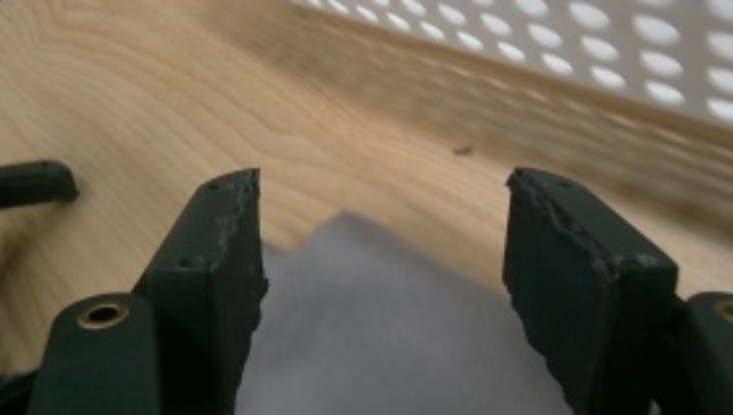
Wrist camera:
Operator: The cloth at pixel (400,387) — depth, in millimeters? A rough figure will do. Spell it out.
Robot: One hundred forty-eight millimetres
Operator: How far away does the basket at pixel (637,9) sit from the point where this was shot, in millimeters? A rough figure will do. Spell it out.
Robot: One hundred eleven millimetres
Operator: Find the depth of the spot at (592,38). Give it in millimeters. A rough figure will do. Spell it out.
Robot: One hundred thirty-two millimetres
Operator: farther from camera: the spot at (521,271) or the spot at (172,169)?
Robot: The spot at (172,169)
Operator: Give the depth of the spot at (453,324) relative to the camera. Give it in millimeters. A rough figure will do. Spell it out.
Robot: One hundred forty-four millimetres
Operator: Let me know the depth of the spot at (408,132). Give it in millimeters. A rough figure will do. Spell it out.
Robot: One hundred ninety-two millimetres
